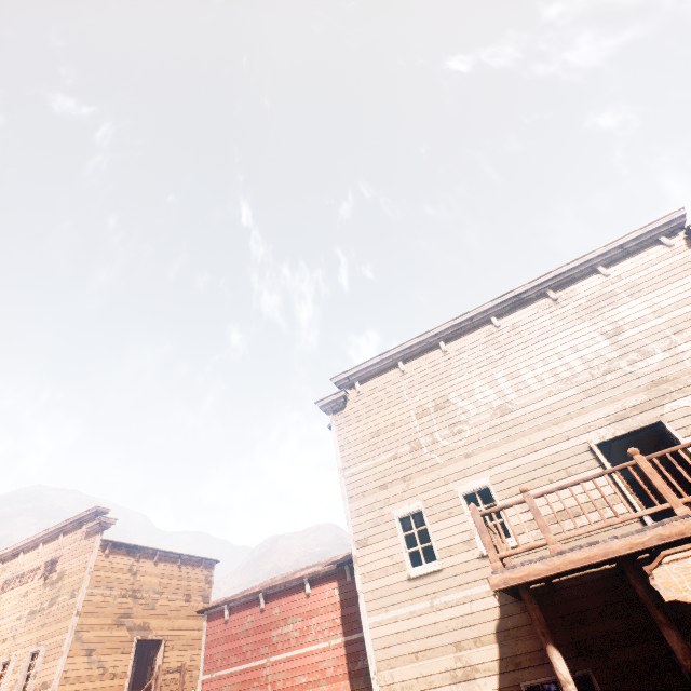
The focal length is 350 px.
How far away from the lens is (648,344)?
962 centimetres

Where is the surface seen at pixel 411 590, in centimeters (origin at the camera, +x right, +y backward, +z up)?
(173, -901, -638)

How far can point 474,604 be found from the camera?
824 cm

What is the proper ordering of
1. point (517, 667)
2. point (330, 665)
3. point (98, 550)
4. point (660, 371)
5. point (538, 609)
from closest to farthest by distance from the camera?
point (538, 609)
point (517, 667)
point (660, 371)
point (330, 665)
point (98, 550)

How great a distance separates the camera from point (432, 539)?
30.8 feet

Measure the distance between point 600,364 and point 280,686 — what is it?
14.7 meters

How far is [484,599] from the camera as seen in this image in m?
8.20

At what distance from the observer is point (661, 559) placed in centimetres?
496

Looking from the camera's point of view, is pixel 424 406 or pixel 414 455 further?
pixel 424 406

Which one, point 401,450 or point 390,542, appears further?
point 401,450

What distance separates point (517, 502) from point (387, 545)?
4975 mm

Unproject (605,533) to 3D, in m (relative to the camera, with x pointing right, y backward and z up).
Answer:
(5.90, -7.85, -4.28)

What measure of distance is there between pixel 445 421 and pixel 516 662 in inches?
227

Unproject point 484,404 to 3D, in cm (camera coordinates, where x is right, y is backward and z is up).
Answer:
(437, -1088, -185)

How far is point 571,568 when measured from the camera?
5355mm

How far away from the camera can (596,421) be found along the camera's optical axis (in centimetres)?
916

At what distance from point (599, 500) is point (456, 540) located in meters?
3.57

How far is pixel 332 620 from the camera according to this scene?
12.1 metres

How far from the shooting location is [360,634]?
11477mm

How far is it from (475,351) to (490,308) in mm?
1771

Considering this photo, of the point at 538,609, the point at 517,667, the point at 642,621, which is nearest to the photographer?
the point at 538,609

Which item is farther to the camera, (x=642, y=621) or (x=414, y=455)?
(x=414, y=455)

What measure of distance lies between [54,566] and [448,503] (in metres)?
20.8
